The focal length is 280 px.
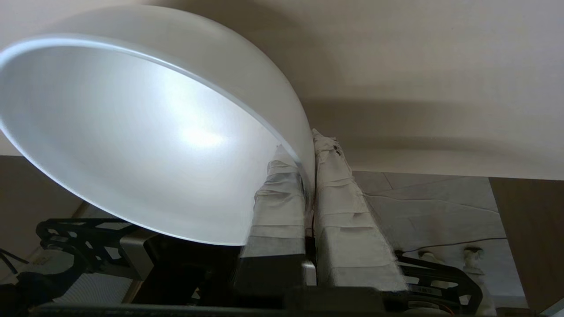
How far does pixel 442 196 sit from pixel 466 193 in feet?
0.43

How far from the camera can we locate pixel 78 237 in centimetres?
56.2

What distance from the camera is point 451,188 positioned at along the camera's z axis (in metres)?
1.67

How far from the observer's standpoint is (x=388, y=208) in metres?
1.89

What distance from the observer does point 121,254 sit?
0.56m

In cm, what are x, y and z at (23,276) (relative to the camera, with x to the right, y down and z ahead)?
(-46.9, 20.8, 50.3)

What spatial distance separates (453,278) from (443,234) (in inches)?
76.84

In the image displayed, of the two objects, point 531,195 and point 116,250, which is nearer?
point 531,195

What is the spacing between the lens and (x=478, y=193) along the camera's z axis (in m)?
1.67

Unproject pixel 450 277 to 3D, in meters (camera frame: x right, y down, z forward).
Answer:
(0.236, 0.167, 0.400)

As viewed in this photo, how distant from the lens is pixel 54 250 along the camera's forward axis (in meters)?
0.56

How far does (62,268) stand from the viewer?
1.768 ft

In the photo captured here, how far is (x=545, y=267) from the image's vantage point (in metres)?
0.40

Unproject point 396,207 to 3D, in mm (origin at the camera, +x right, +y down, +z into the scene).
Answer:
(747, 314, 1877)

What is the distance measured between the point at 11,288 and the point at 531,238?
2.798 feet

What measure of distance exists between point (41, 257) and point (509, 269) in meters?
2.88

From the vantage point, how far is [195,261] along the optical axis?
0.46 metres

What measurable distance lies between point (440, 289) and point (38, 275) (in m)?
0.68

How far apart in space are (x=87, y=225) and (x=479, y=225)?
2.21m
